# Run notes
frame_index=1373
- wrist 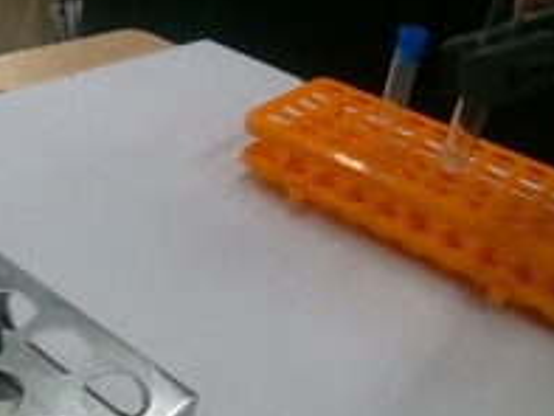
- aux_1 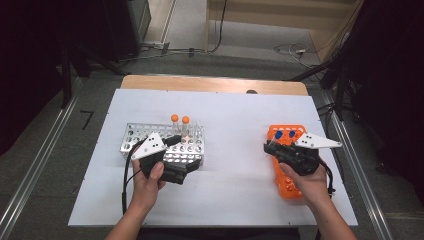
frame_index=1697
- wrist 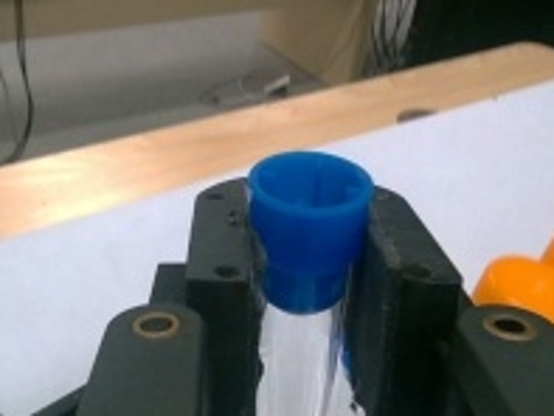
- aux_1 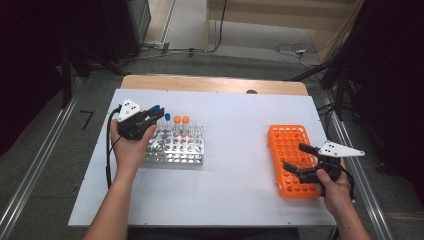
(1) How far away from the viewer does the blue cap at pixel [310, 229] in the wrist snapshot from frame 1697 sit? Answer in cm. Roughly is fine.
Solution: approximately 9 centimetres
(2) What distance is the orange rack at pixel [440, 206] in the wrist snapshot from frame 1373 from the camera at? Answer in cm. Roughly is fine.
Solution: approximately 36 centimetres
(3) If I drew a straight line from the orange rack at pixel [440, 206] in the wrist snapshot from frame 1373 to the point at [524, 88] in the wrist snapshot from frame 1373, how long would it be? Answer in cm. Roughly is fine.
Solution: approximately 11 centimetres
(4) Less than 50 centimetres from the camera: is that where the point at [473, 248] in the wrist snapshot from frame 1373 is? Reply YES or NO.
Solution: YES
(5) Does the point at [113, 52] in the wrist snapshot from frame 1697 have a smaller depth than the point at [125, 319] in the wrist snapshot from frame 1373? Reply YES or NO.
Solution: NO
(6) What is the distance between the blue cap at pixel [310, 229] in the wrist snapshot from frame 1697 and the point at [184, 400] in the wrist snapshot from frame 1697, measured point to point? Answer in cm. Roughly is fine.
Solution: approximately 4 centimetres
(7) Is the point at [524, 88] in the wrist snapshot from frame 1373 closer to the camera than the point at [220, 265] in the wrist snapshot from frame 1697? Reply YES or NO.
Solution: NO
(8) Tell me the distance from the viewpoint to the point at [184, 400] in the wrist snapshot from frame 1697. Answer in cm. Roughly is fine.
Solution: approximately 6 centimetres
